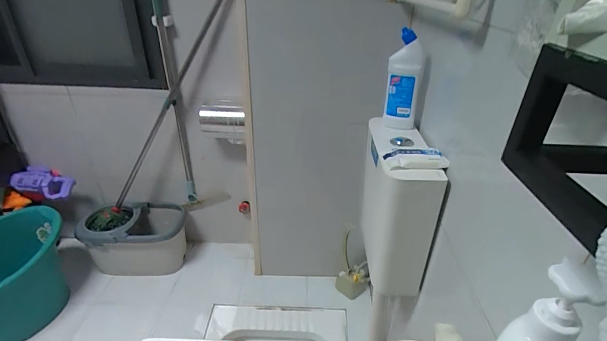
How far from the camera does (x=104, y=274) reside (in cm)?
168.5

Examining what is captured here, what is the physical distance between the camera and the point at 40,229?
1507 millimetres

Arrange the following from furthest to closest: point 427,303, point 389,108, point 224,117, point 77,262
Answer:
point 77,262 → point 224,117 → point 389,108 → point 427,303

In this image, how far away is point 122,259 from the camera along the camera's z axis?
1.648m

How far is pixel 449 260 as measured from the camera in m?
0.789

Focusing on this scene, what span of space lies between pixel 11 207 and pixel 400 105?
5.489 feet

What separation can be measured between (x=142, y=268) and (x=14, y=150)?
2.446 ft

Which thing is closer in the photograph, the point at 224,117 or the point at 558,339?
the point at 558,339

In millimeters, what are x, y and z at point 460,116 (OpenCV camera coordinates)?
(412, -141, 900)

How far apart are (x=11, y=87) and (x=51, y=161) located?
364 mm

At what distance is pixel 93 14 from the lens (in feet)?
4.180

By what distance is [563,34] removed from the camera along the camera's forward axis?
8.87 inches

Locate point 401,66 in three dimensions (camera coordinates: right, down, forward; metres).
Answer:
(0.256, -0.271, 0.904)

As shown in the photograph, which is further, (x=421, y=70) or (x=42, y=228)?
(x=42, y=228)

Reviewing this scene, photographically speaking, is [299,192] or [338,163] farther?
[299,192]

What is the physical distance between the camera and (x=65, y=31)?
1322 mm

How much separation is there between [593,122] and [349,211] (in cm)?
135.8

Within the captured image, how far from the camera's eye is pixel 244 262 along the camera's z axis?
6.025ft

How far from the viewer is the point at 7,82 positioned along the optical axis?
137.9 cm

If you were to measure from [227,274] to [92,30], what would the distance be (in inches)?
47.40

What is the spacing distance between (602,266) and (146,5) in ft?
4.512

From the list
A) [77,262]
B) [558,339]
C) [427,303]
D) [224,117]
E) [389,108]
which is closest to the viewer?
[558,339]

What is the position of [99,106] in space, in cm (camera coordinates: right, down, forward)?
(-85.1, -26.7, 146.7)
